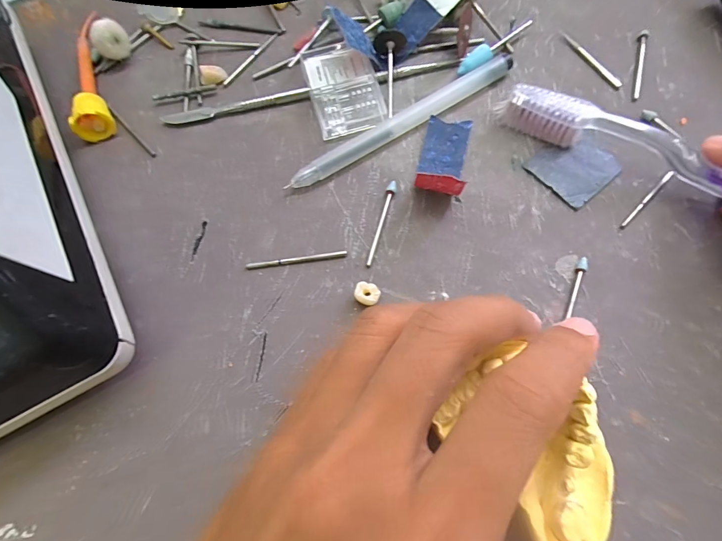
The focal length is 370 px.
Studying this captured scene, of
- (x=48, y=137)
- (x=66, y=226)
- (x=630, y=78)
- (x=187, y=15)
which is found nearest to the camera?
(x=66, y=226)

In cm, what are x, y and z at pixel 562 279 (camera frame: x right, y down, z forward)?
(8.5, 0.4, 15.7)

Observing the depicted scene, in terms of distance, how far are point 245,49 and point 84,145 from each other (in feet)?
0.32

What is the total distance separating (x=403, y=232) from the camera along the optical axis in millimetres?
166

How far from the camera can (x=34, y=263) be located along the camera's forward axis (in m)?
0.10

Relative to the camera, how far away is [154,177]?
17.7 cm

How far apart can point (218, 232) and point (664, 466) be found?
0.20 metres

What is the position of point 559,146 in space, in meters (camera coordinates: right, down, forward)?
(0.094, -0.058, 0.179)

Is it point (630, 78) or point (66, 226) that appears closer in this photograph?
point (66, 226)

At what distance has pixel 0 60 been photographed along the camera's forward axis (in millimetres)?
149

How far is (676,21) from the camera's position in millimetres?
206

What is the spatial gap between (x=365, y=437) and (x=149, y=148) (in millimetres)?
175

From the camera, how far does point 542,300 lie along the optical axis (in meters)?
0.15

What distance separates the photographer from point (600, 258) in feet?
0.53

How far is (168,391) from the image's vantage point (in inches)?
5.63

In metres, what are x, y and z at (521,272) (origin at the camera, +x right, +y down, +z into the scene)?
(0.068, 0.001, 0.158)

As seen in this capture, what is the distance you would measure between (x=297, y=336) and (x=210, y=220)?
2.72 inches

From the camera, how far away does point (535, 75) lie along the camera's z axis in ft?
0.64

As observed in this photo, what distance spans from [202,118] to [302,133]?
0.05 m

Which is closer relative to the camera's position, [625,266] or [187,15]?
[625,266]

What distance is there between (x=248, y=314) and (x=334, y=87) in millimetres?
117

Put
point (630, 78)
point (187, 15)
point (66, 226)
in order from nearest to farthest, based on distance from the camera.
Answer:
point (66, 226) < point (630, 78) < point (187, 15)

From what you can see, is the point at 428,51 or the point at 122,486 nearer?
the point at 122,486
